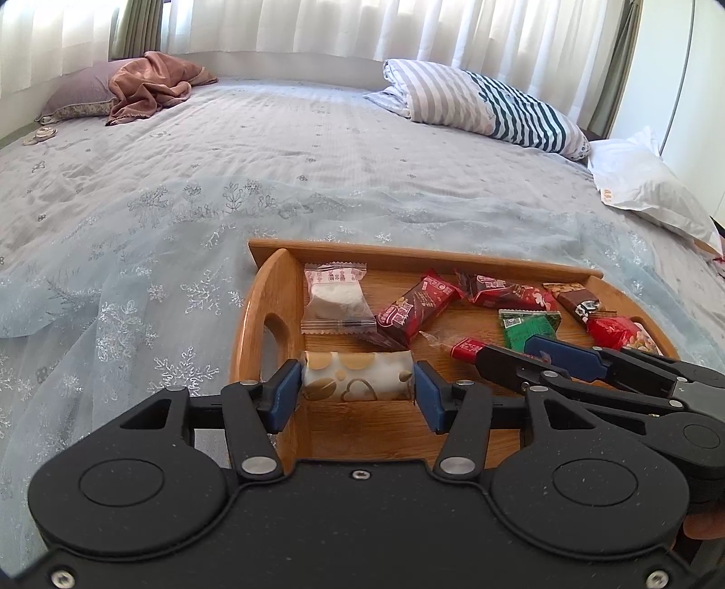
Input: Hey, which is nearer the camera, the white bag @ <643, 181> or the wooden tray @ <408, 258>?
Output: The wooden tray.
Input: Which is closer to where the photo was taken from, the pink cloth @ <150, 86> or the spot at <110, 191>?
Output: The spot at <110, 191>.
Input: How much more remote from the camera is the spot at <493, 78> than the spot at <546, 226>? (Unit: millimetres) A rough figure will do.
Output: 764 millimetres.
Input: Relative to the camera, is the striped pillow @ <490, 106> farther off than the spot at <610, 182>?
Output: Yes.
Input: distance from camera to the spot at <397, 80>? (Unit: millimetres) A rough figure will do.
Output: 994 millimetres.
Input: In terms of distance to the camera, which is greater: the spot at <356, 365> or the spot at <340, 193>?
Output: The spot at <340, 193>.
Input: Now find how far the striped pillow @ <490, 106> is from the wooden tray @ <408, 258>. (Unit: millimetres) A rough figure will do.
Output: 1023 millimetres.
Input: Roughly how far is the white bag @ <643, 181> from the spot at <546, 226> in the actual scene? (Unit: millimetres) A rough figure will do.
Output: 687 millimetres.
